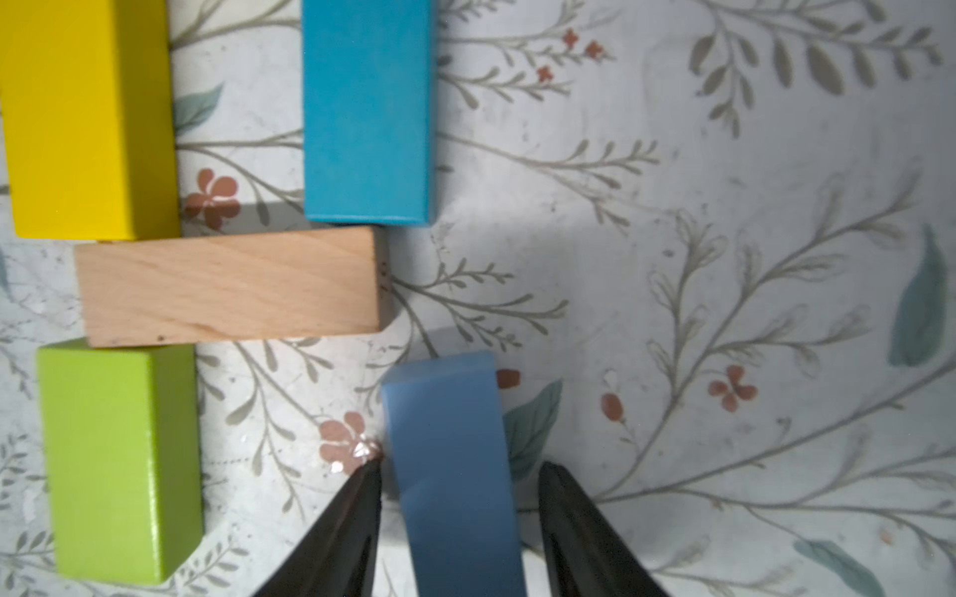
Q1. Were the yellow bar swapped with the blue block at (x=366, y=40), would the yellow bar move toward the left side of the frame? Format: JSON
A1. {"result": "no"}

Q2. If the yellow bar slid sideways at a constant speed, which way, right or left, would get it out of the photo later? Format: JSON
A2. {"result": "right"}

